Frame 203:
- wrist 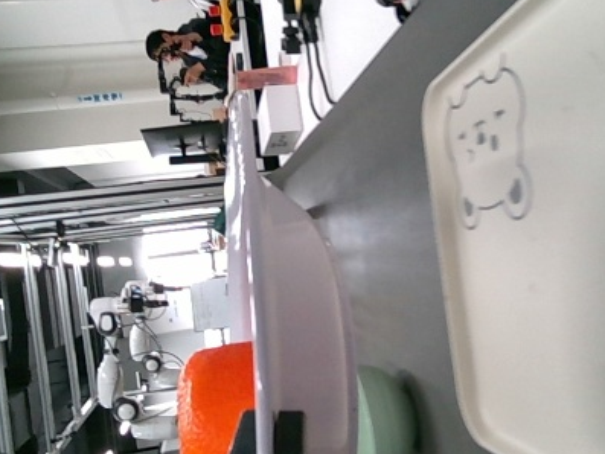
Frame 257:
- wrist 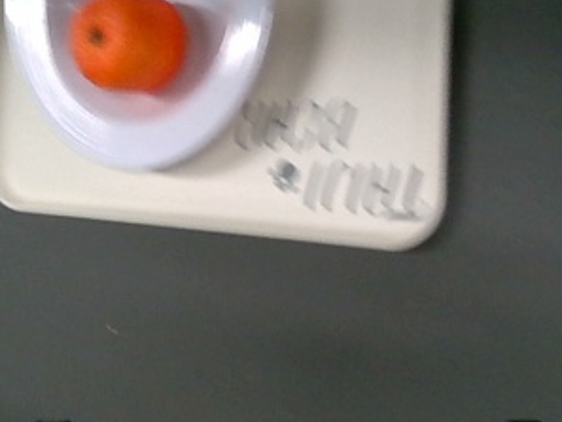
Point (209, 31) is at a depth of 49.4cm.
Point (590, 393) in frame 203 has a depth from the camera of 30.3cm.
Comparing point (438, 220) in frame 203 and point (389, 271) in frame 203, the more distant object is point (389, 271) in frame 203.
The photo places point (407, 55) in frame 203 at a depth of 52.3cm.
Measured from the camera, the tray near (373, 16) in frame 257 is 43.3cm away.
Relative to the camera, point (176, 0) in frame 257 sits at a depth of 50.7cm.
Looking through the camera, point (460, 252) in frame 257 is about 41.9cm away.
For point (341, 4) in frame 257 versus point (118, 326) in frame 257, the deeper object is point (118, 326) in frame 257.
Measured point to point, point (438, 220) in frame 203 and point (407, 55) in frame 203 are 16.0cm apart.
